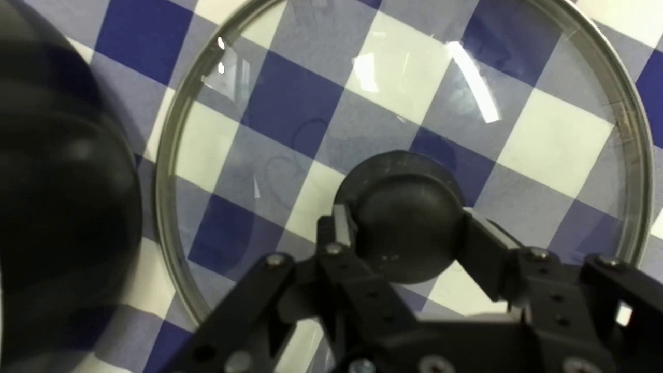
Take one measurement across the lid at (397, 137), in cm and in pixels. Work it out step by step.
Actual size ≈ 24.6 cm
Edge pixels: (156, 170), (640, 104)
Size in the image = √((640 − 156)² + (170 − 104)²) = 488 px
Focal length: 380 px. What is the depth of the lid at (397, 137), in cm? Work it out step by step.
Distance from the camera = focal length × actual size ÷ size in the image = 380 × 24.6 ÷ 488 = 19.2 cm
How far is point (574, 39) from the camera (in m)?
0.184
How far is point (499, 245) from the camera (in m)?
0.132
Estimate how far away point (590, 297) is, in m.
0.114
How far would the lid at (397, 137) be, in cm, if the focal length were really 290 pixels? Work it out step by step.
Distance from the camera = focal length × actual size ÷ size in the image = 290 × 24.6 ÷ 488 = 14.6 cm
